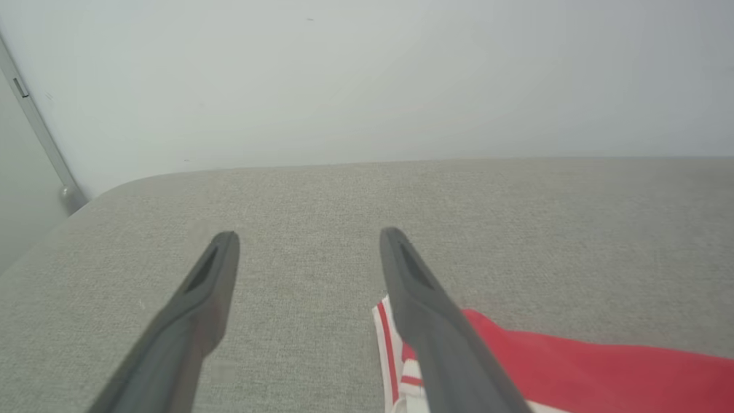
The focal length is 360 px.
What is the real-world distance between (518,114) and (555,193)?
0.951 ft

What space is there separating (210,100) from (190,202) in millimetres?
305

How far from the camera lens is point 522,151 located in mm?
659

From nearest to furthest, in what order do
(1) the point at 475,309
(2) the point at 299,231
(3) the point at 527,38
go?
(1) the point at 475,309 < (2) the point at 299,231 < (3) the point at 527,38

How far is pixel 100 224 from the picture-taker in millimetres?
373

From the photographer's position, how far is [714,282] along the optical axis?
26.9cm

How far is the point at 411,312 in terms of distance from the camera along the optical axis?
80 mm

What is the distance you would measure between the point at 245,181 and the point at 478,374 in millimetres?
432

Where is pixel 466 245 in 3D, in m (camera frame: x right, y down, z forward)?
(0.084, 0.033, 0.311)

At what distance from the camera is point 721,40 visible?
1.833 ft

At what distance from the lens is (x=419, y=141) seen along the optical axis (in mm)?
653

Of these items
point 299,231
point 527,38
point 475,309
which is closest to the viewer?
point 475,309

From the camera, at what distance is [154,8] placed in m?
0.545

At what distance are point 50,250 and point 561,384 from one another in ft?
1.552

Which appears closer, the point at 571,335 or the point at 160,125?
the point at 571,335

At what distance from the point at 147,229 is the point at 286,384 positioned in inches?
9.91

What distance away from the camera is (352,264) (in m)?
0.294

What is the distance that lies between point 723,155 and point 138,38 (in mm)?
1034

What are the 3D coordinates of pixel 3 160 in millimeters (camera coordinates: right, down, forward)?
(-678, -88, 575)

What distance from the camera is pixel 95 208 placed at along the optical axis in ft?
1.353

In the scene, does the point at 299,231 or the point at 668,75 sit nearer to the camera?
the point at 299,231

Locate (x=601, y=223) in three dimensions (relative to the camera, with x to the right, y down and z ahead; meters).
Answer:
(0.207, 0.015, 0.332)

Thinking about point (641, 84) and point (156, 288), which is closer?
point (156, 288)
